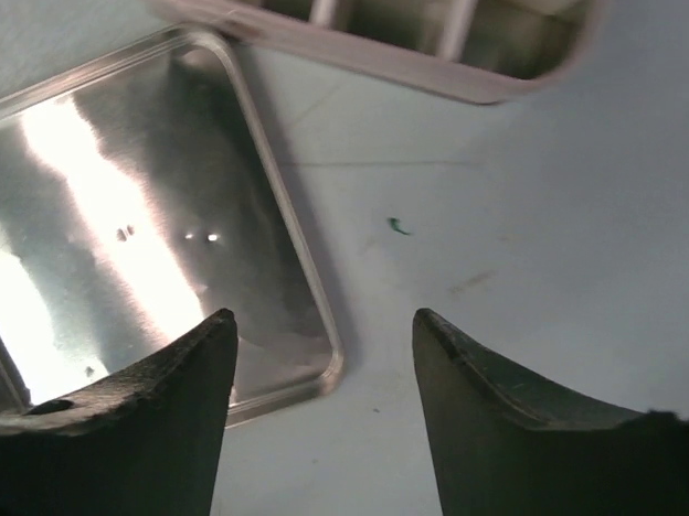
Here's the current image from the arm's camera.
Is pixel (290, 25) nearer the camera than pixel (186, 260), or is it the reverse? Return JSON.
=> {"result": "pixel (290, 25)"}
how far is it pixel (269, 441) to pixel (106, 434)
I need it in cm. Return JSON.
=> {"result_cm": 20.9}
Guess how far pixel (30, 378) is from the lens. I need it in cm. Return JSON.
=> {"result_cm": 24.8}
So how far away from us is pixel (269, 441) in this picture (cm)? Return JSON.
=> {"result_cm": 25.6}
